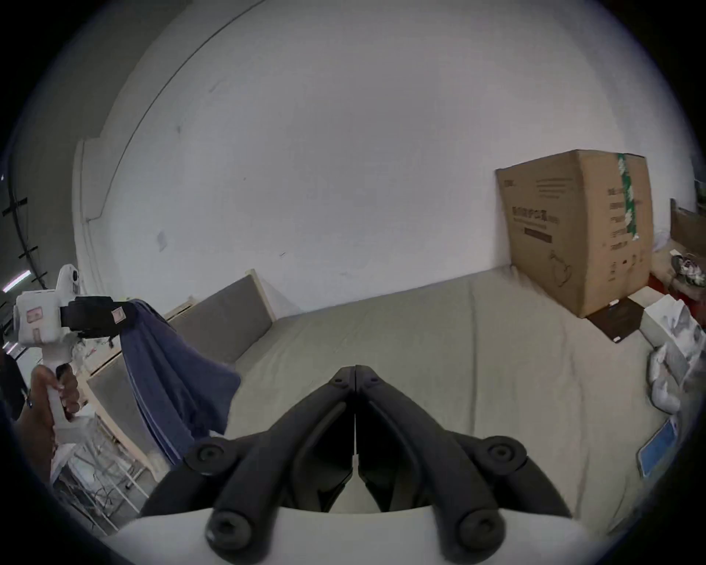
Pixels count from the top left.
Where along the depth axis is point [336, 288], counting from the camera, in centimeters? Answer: Maybe 120.7 centimeters.
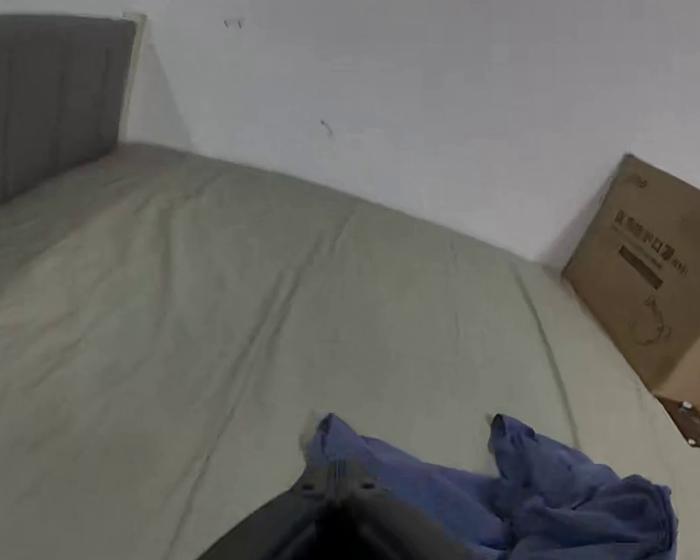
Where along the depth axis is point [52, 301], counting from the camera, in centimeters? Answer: Maybe 36.7 centimeters.
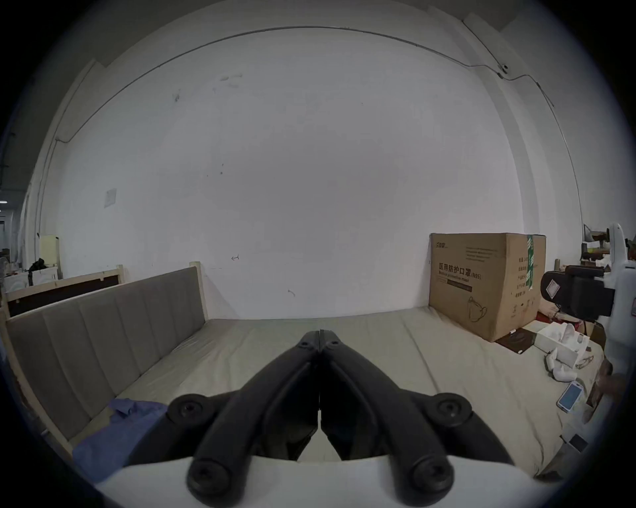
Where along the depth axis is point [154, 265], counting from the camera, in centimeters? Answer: Maybe 103.2 centimeters.
